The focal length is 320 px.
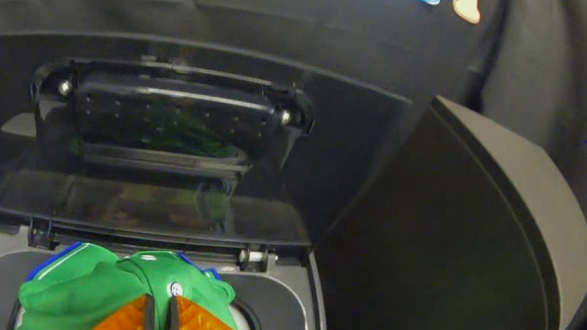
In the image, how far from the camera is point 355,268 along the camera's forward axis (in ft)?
1.274

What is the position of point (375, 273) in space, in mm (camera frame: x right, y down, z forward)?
(105, 139, 354)

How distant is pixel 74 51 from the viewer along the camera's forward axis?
6.02 inches

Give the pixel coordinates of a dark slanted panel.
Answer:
(449, 260)

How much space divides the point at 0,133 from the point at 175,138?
140mm

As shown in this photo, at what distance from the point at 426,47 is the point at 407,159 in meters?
0.681

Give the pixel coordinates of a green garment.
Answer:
(83,304)

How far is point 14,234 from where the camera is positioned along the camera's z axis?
22.9cm

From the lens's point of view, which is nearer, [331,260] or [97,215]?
[97,215]

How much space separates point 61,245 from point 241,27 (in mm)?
617

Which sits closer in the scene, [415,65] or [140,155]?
[140,155]

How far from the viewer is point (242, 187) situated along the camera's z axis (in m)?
0.271

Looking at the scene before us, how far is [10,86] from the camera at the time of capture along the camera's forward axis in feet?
0.483

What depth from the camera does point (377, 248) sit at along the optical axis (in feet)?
1.201

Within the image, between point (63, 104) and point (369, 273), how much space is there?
0.367 meters

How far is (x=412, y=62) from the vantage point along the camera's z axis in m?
0.864

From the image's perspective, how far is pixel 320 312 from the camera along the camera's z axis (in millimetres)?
322

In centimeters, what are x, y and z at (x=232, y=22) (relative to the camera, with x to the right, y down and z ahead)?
(-10.9, -35.9, 64.2)

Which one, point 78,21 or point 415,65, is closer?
point 78,21
